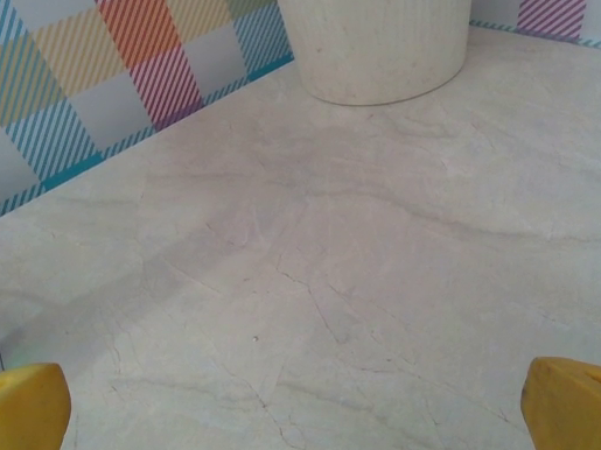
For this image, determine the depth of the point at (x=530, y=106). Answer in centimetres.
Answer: Around 49.0 centimetres.
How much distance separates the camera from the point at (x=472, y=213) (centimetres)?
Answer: Looks like 39.4 centimetres.
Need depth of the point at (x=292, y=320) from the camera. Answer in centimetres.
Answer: I'd estimate 35.3 centimetres.
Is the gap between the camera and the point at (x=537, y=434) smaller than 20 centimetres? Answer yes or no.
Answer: yes
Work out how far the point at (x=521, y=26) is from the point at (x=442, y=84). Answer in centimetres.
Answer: roughly 20.2 centimetres
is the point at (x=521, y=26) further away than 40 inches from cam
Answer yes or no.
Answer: no
